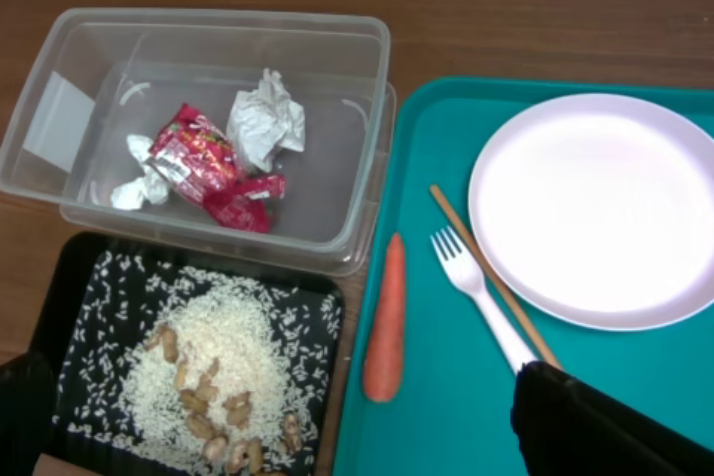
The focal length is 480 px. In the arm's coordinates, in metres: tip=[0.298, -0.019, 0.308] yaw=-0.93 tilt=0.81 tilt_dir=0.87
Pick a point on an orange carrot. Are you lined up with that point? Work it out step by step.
Orange carrot: at (384, 350)
Spot straight below the gripper: (370, 377)
Offset right in the picture ≈ 0.011 m
Offset up in the picture ≈ 0.020 m
Picture right, in the arm's axes = (cos(yaw), sin(yaw)) = (cos(-0.93), sin(-0.93)) = (0.598, -0.802)
Picture up, in the arm's axes = (-sin(yaw), cos(yaw)) = (0.802, 0.598)
Move = offset right × picture right + offset up × picture up = 0.011 × (0.598, -0.802) + 0.020 × (0.802, 0.598) = (0.023, 0.003) m
New position = tip + move = (0.298, -0.019) + (0.023, 0.003) = (0.321, -0.016) m
Length of the move = √(0.023² + 0.003²) = 0.023 m
Lined up (within 0.02 m)? 0.023 ≥ 0.02, so no
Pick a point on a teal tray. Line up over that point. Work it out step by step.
Teal tray: at (679, 369)
Spot straight below the gripper: (370, 377)
Offset right in the picture ≈ 0.213 m
Offset up in the picture ≈ 0.007 m
Picture right, in the arm's axes = (cos(yaw), sin(yaw)) = (cos(-0.93), sin(-0.93)) = (0.598, -0.802)
Picture up, in the arm's axes = (-sin(yaw), cos(yaw)) = (0.802, 0.598)
Move = offset right × picture right + offset up × picture up = 0.213 × (0.598, -0.802) + 0.007 × (0.802, 0.598) = (0.133, -0.167) m
New position = tip + move = (0.298, -0.019) + (0.133, -0.167) = (0.431, -0.186) m
Length of the move = √(0.133² + (-0.167)²) = 0.213 m
Lined up before the move (within 0.02 m)? 0.213 ≥ 0.02, so no
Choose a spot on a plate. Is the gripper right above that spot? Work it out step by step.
Plate: at (613, 216)
Spot straight below the gripper: (370, 377)
Offset right in the picture ≈ 0.191 m
Offset up in the picture ≈ 0.119 m
Picture right, in the arm's axes = (cos(yaw), sin(yaw)) = (cos(-0.93), sin(-0.93)) = (0.598, -0.802)
Picture up, in the arm's axes = (-sin(yaw), cos(yaw)) = (0.802, 0.598)
Move = offset right × picture right + offset up × picture up = 0.191 × (0.598, -0.802) + 0.119 × (0.802, 0.598) = (0.210, -0.082) m
New position = tip + move = (0.298, -0.019) + (0.210, -0.082) = (0.508, -0.101) m
Length of the move = √(0.210² + (-0.082)²) = 0.225 m
Lined up (within 0.02 m)? 0.225 ≥ 0.02, so no
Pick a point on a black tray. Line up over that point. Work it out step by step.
Black tray: at (81, 451)
Spot straight below the gripper: (370, 377)
Offset right in the picture ≈ -0.256 m
Offset up in the picture ≈ -0.065 m
Picture right, in the arm's axes = (cos(yaw), sin(yaw)) = (cos(-0.93), sin(-0.93)) = (0.598, -0.802)
Picture up, in the arm's axes = (-sin(yaw), cos(yaw)) = (0.802, 0.598)
Move = offset right × picture right + offset up × picture up = -0.256 × (0.598, -0.802) + (-0.065) × (0.802, 0.598) = (-0.205, 0.166) m
New position = tip + move = (0.298, -0.019) + (-0.205, 0.166) = (0.093, 0.147) m
Length of the move = √((-0.205)² + 0.166²) = 0.264 m
Lined up before the move (within 0.02 m)? 0.264 ≥ 0.02, so no
